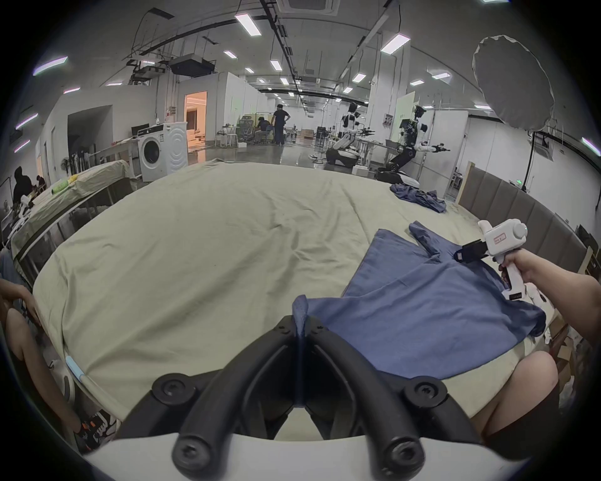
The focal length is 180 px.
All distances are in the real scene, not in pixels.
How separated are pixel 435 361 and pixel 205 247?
0.408m

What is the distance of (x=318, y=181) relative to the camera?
0.752 meters

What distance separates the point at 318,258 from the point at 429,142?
12.701 feet

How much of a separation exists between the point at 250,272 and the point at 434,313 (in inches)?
12.08

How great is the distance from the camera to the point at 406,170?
11.510ft

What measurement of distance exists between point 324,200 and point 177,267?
1.493ft

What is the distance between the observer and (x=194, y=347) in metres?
0.154

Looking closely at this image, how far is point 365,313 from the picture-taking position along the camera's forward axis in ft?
0.726

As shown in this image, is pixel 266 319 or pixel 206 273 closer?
pixel 266 319

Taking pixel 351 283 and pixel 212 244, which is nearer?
pixel 351 283

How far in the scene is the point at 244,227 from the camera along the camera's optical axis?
0.373m

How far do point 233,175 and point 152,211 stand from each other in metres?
0.408

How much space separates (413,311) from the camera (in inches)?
8.81

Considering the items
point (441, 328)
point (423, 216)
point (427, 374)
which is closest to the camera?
point (427, 374)

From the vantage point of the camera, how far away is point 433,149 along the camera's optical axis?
192.4 centimetres

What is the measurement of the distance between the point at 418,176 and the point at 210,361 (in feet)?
13.551

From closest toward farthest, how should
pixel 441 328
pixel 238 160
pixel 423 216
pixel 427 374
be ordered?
pixel 427 374 < pixel 441 328 < pixel 423 216 < pixel 238 160

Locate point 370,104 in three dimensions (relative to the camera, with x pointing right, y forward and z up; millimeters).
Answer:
(2362, 4529, 4600)

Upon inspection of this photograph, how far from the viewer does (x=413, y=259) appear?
0.334 metres

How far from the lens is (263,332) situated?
0.189 m

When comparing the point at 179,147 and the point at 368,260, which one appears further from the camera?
the point at 179,147

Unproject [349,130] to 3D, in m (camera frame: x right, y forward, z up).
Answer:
(1.085, 3.385, 2.486)

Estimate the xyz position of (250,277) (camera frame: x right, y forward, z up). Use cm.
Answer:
(-7.5, 25.8, -5.5)
